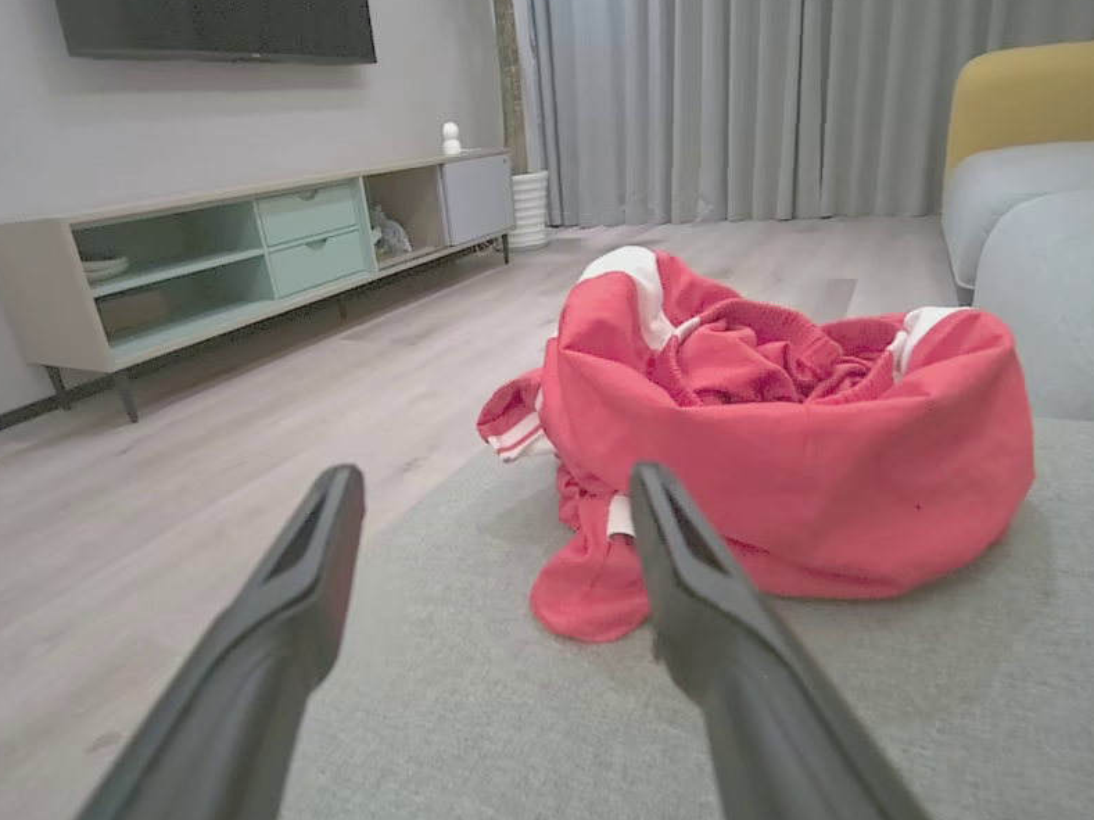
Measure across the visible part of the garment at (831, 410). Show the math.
Real size: about 28.2 cm
Edges: (505, 461), (1024, 380)
Size in pixels = sqrt((1024 - 505)^2 + (461 - 380)^2) = 525 px
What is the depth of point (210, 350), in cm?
227.7
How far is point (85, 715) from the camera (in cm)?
78.8
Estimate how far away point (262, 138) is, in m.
2.312
